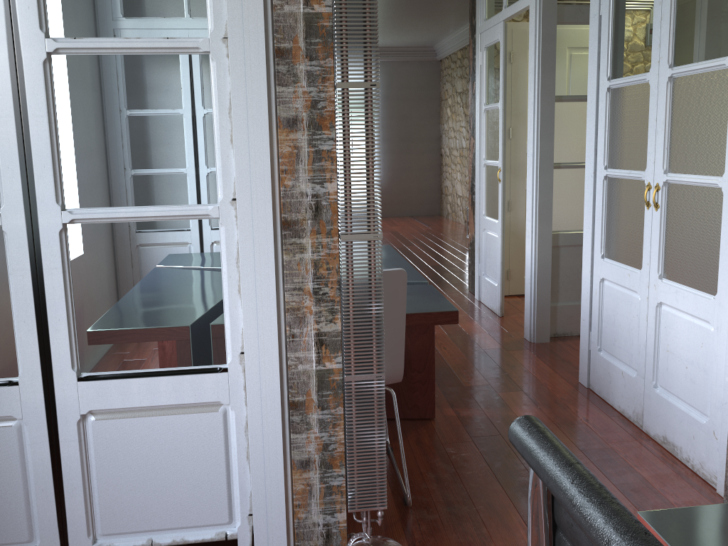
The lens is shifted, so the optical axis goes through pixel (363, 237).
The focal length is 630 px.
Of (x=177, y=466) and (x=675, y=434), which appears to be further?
(x=675, y=434)

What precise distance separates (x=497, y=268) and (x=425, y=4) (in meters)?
4.19

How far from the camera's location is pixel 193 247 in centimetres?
170

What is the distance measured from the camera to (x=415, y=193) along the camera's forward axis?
38.0ft

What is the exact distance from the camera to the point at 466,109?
9712 millimetres

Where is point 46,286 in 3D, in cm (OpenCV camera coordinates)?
(-83, 13, 165)

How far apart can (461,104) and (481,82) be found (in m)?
5.08

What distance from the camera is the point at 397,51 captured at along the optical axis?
1109 cm

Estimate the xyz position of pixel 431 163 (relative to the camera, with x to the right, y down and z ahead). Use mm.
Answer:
(1232, -1369, 11542)

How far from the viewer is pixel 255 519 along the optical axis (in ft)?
5.93

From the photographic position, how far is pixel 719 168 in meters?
2.33

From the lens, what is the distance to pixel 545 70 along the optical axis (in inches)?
155

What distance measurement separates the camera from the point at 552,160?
4.02 m

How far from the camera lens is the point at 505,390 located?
3.40 m

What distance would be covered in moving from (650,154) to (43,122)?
236 cm

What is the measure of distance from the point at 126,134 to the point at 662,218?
217cm

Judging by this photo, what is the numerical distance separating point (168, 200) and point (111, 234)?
174mm

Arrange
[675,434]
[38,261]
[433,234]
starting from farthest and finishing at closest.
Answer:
[433,234]
[675,434]
[38,261]

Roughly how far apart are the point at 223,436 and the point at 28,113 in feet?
3.29

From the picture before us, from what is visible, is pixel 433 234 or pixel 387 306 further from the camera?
pixel 433 234

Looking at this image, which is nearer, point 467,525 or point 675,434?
point 467,525

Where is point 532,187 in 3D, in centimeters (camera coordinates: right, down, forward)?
(109, -33, 406)

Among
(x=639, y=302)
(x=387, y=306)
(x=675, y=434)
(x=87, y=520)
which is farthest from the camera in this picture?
(x=639, y=302)
